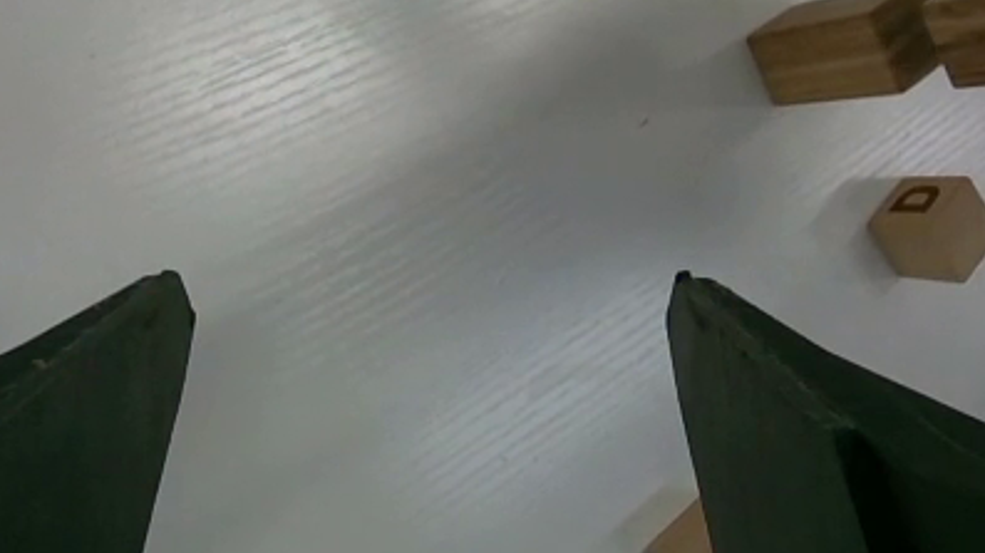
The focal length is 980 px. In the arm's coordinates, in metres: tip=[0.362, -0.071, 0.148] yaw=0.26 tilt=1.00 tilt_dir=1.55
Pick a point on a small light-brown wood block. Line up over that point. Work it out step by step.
Small light-brown wood block: pixel (936, 226)
Spot straight below the gripper: (249, 274)
Error right in the picture ≈ 0.252 m
Error up in the picture ≈ 0.013 m
Picture right, in the arm's axes = (cos(yaw), sin(yaw)) = (cos(0.26), sin(0.26)) = (0.966, 0.257)
Picture up, in the arm's axes = (-sin(yaw), cos(yaw)) = (-0.257, 0.966)
Move = error right × picture right + error up × picture up = 0.252 × (0.966, 0.257) + 0.013 × (-0.257, 0.966) = (0.240, 0.077) m
Target = tip + move = (0.362, -0.071) + (0.240, 0.077) = (0.602, 0.006) m
Distance to move = √(0.240² + 0.077²) = 0.252 m
Lined up before moving (within 0.02 m)? 0.252 ≥ 0.02, so no
